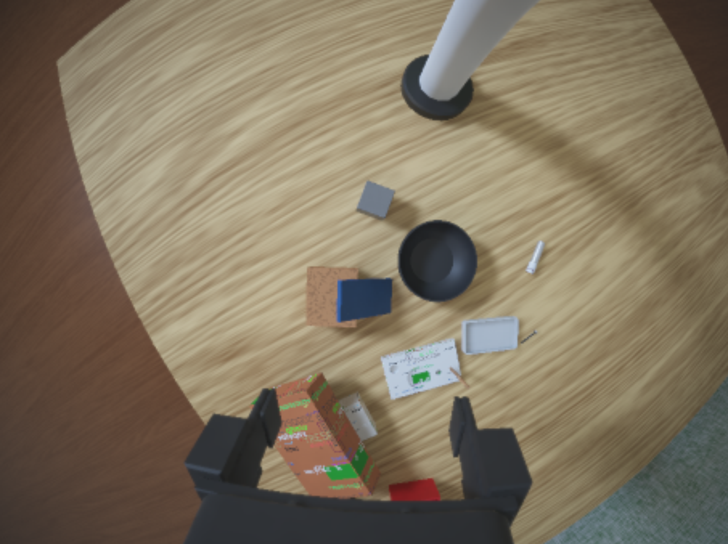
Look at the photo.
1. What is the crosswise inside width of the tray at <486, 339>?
0.038 m.
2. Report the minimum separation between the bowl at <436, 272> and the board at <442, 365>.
0.057 m.
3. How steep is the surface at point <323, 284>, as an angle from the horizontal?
0°.
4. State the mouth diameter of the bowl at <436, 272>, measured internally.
0.086 m.
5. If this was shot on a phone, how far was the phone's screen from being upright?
86°.
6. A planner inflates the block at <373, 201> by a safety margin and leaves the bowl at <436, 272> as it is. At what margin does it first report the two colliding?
0.029 m.
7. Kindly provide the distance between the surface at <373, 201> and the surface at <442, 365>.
0.210 m.
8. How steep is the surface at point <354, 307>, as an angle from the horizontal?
47°.
